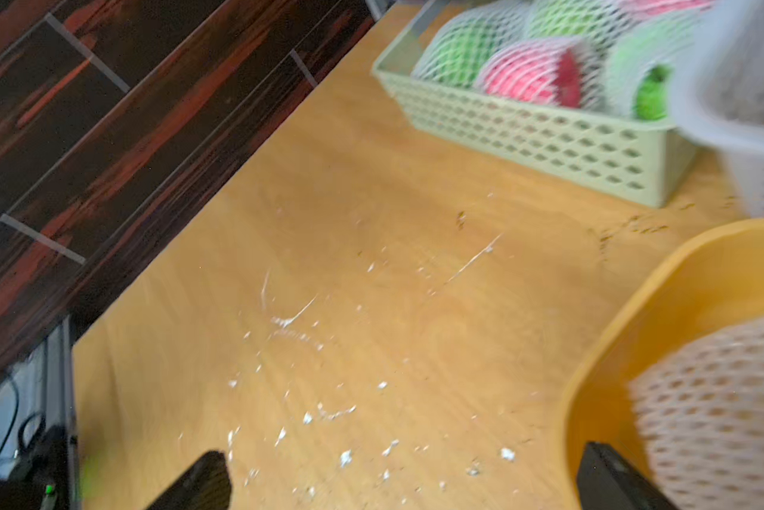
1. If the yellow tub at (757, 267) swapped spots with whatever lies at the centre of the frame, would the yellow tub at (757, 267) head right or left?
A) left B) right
A
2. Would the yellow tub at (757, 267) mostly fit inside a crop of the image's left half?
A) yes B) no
B
